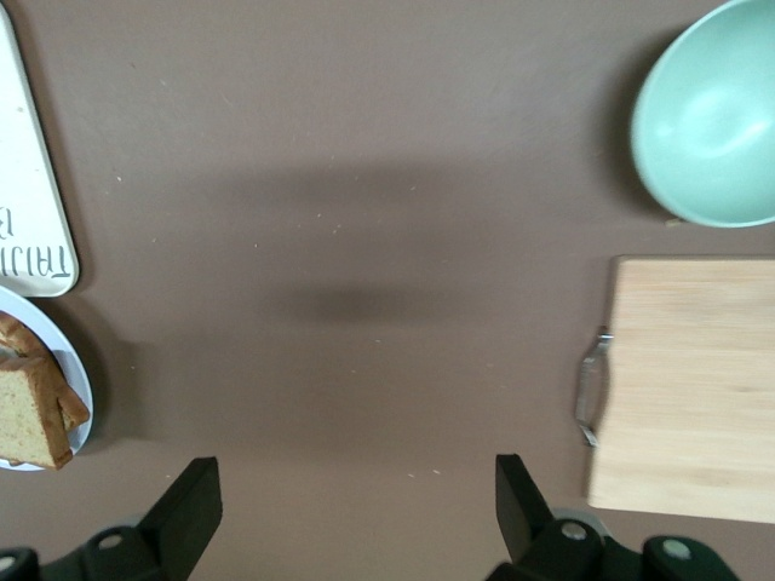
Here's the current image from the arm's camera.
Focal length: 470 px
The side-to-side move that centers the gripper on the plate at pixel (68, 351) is 290 millimetres to the left.
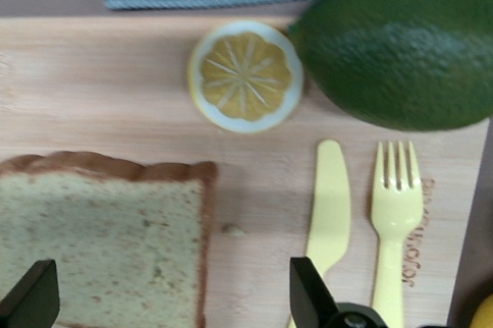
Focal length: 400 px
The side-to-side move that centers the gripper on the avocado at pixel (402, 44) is 81 millimetres to the right.
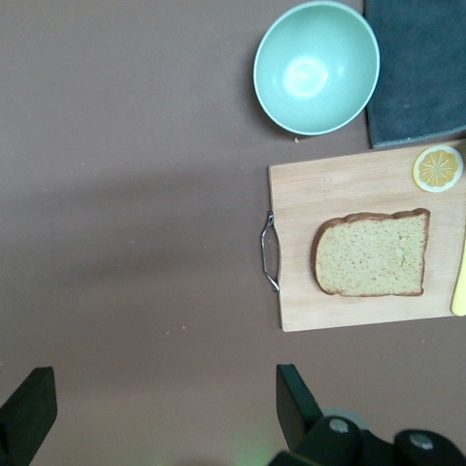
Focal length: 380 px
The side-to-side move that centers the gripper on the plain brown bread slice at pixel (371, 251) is 250 millimetres to the right.
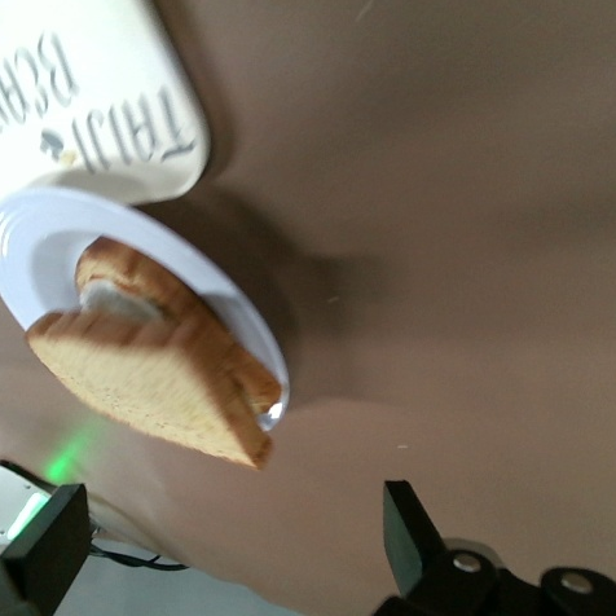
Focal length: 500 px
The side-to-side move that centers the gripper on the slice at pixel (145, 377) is 53 millimetres to the left.
